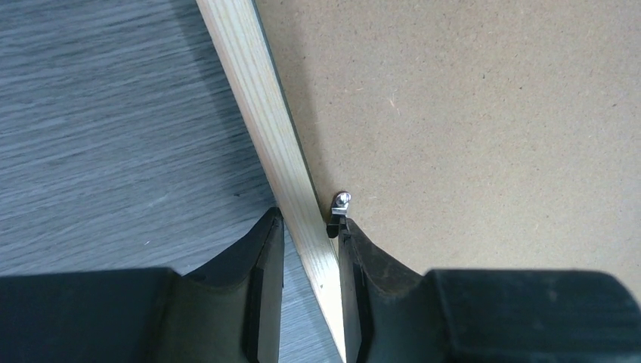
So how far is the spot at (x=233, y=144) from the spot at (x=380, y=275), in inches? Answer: 3.3 in
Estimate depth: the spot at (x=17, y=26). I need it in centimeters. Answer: That's 9.8 cm.
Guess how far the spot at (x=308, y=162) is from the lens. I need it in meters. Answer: Depth: 0.140 m.
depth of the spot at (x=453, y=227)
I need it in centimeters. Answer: About 17.9 cm.
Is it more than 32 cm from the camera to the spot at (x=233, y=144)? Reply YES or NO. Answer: NO
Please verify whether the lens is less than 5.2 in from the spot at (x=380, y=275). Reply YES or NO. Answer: YES
